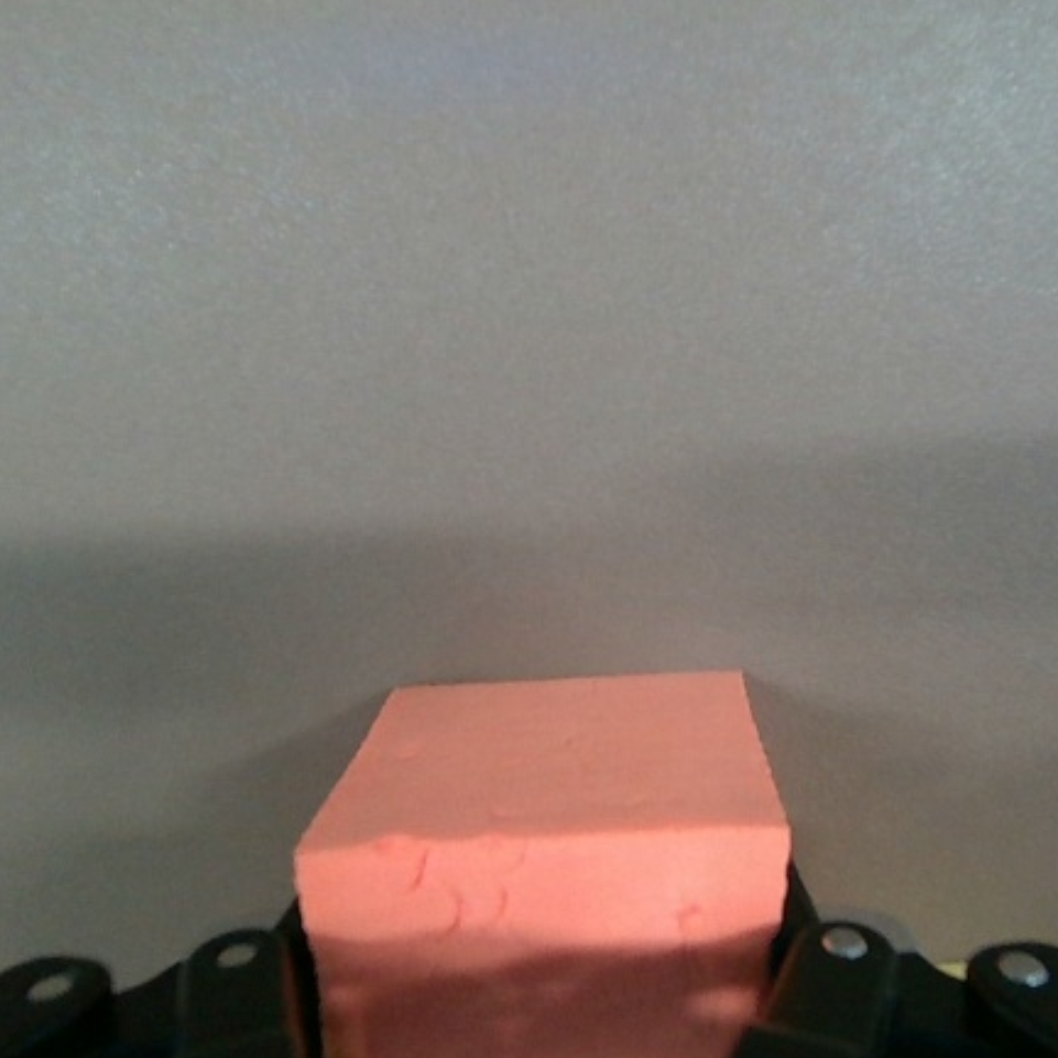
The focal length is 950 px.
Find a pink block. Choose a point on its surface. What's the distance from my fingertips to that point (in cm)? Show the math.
Where the fingertips would meet: pixel (565, 846), depth ≈ 16.4 cm
Pink block: pixel (542, 863), depth ≈ 11.5 cm
Forward = object depth - fingertip depth = 11.5 - 16.4 = -4.9 cm
Right of the fingertips ≈ 0.0 cm
Down from the fingertips ≈ -1.6 cm
Distance = √(forward² + right² + down²) = √((-4.9)² + 0.0² + (-1.6)²) = 5.2 cm
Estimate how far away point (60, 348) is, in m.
0.16
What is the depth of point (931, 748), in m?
0.17
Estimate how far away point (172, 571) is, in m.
0.17
